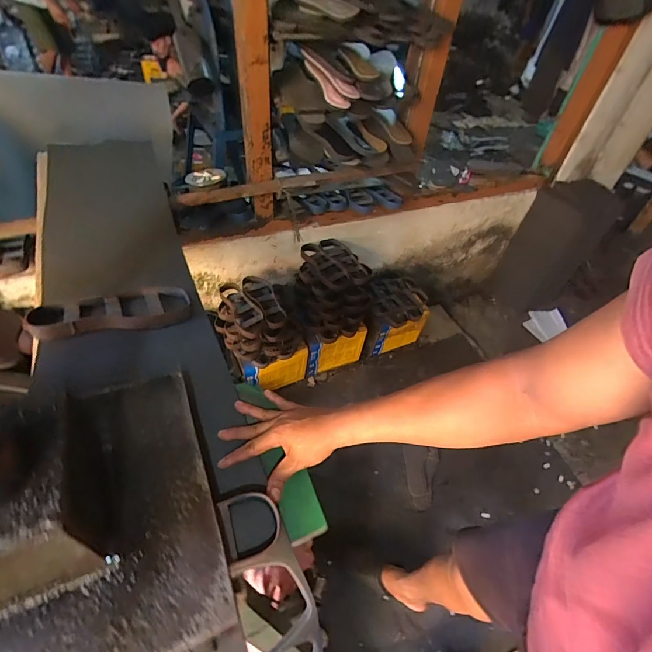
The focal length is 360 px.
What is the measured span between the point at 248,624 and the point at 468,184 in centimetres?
152.8

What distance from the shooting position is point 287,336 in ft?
4.082

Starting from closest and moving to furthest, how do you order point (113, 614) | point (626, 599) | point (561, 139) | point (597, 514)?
point (626, 599) → point (597, 514) → point (113, 614) → point (561, 139)

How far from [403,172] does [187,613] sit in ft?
4.010

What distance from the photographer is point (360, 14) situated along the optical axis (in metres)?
0.801

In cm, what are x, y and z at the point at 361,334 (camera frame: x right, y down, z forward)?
(14.3, 3.4, 145.8)

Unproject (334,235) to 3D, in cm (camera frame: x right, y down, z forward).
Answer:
(3.1, -32.9, 131.5)

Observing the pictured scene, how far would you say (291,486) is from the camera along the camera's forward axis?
0.506m

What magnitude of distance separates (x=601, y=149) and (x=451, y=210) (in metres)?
0.898

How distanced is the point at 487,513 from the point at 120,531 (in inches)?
48.42

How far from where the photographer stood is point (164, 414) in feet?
1.509

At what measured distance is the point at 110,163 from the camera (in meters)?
1.004

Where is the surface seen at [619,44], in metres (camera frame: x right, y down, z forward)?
(1.105, -1.061, 1.358)

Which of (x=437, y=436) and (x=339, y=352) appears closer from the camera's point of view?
(x=437, y=436)

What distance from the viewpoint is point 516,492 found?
1239 mm

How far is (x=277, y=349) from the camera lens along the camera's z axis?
4.097ft

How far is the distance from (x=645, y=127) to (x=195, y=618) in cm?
255.9

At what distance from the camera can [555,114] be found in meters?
1.596

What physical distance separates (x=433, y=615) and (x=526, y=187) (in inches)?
65.24

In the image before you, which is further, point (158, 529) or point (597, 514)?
point (158, 529)

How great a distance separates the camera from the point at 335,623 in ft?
3.142

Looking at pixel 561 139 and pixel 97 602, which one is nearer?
pixel 97 602

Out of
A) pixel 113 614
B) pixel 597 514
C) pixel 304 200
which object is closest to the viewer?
pixel 597 514
